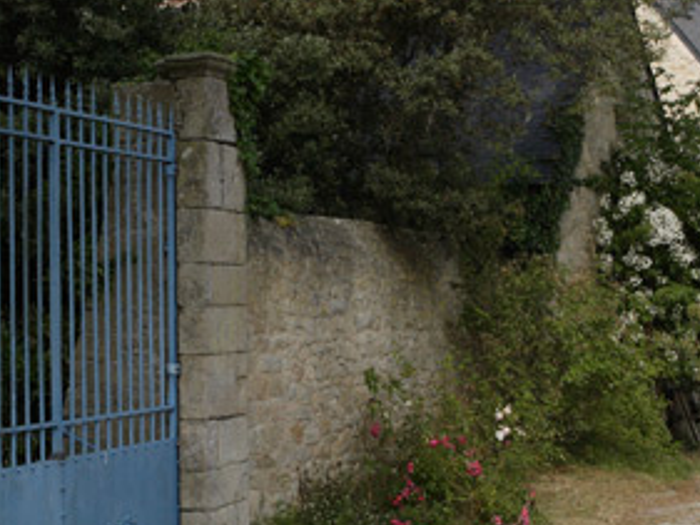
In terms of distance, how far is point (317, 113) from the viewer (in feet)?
32.6

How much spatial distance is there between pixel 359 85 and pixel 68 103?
4.47 meters

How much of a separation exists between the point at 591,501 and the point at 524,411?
102cm

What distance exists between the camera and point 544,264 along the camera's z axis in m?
12.2

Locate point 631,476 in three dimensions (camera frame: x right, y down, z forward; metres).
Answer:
(2.48, 1.91, 12.42)

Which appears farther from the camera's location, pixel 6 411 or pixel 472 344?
pixel 472 344

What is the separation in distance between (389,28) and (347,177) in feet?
3.84

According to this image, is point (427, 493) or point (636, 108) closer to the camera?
point (427, 493)

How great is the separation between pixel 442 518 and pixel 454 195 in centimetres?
255

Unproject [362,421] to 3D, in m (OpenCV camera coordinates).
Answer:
(0.08, 1.11, 9.58)

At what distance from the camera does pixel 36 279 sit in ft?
20.0

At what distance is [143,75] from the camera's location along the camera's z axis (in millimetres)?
9659

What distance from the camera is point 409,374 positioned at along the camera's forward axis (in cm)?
974

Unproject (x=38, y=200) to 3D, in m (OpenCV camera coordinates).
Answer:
(-1.38, -0.28, 6.02)

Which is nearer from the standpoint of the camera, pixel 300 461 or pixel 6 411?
pixel 6 411

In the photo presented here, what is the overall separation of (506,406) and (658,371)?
2528 mm

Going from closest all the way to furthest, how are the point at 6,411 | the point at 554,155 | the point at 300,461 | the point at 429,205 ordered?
the point at 6,411 < the point at 300,461 < the point at 429,205 < the point at 554,155

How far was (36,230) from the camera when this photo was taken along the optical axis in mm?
6075

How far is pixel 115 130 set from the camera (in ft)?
23.0

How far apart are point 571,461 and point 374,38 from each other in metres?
4.39

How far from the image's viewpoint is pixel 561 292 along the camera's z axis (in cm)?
1207

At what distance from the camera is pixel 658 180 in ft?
48.3

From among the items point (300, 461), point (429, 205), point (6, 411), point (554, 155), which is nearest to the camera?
point (6, 411)
